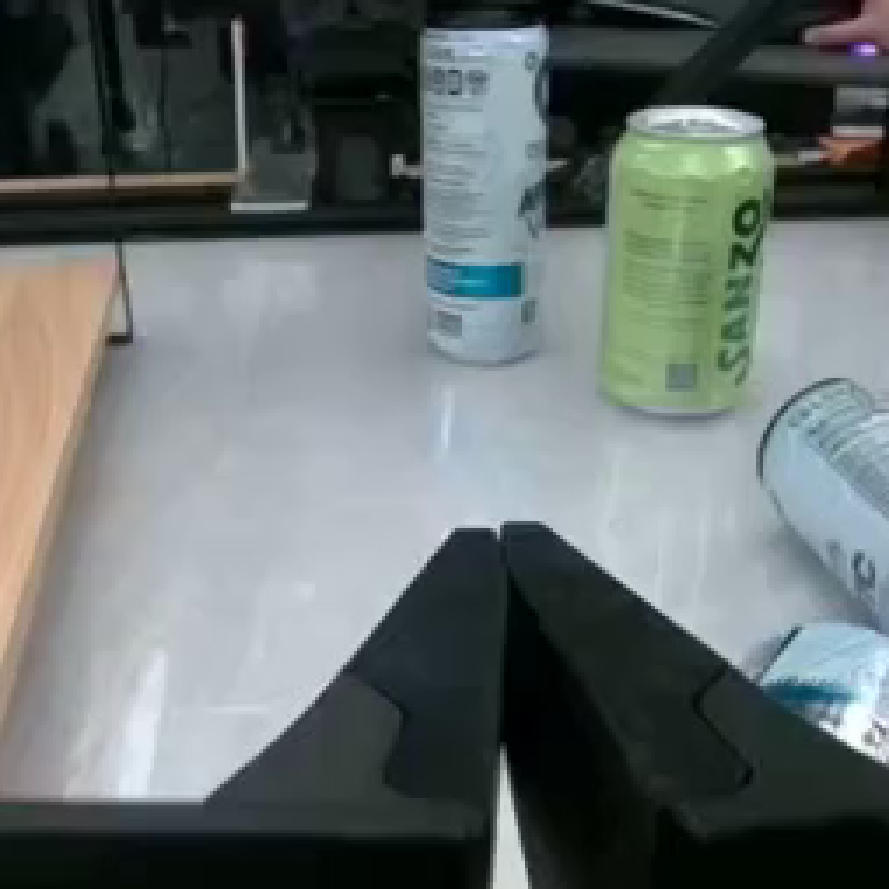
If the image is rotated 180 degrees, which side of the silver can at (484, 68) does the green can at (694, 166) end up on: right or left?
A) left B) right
A
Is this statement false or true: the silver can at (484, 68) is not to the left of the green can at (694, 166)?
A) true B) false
B
